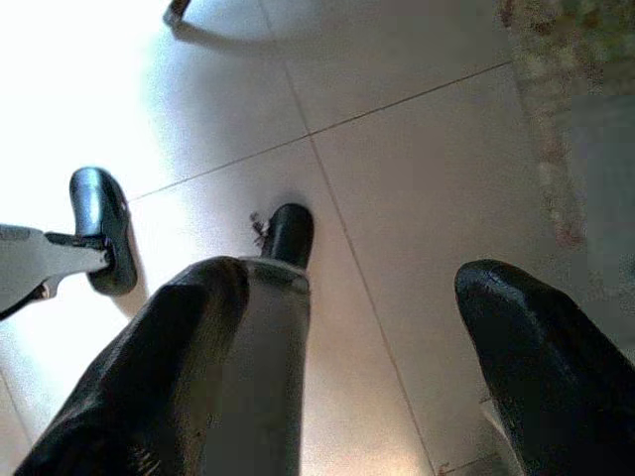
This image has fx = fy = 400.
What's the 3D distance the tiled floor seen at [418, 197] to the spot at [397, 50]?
227 mm

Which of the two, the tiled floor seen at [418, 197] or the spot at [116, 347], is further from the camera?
The tiled floor seen at [418, 197]

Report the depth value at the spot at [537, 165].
631 mm

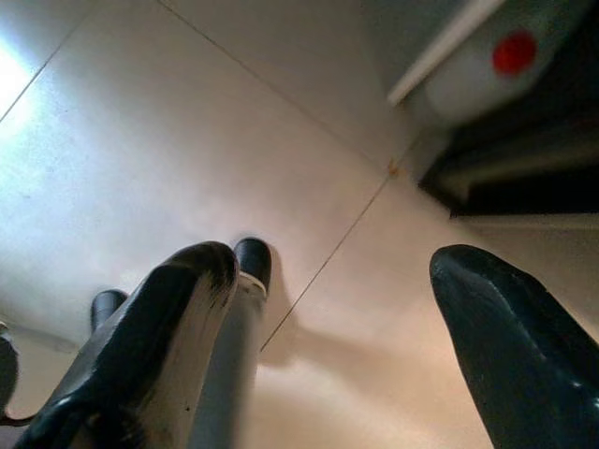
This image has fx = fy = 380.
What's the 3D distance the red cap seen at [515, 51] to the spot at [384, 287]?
410 mm

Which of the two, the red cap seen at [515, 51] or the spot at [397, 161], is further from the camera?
The spot at [397, 161]

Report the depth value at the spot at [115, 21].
628 mm

